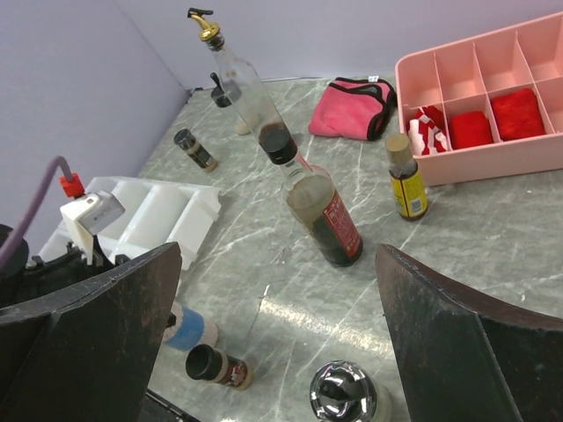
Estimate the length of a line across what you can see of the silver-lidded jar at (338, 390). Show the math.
Real size: about 7.0 cm
Opposite edges: (310, 390), (380, 390)
Apparent size = 380 - 310 = 70 px
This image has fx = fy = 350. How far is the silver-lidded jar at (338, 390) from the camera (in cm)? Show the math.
Depth = focal length * real size / apparent size = 350 * 7.0 / 70 = 35.0 cm
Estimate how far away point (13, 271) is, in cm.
27.2
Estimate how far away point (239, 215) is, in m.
0.666
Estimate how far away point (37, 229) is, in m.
0.761
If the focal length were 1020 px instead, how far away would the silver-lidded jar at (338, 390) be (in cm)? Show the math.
Depth = focal length * real size / apparent size = 1020 * 7.0 / 70 = 102.0 cm
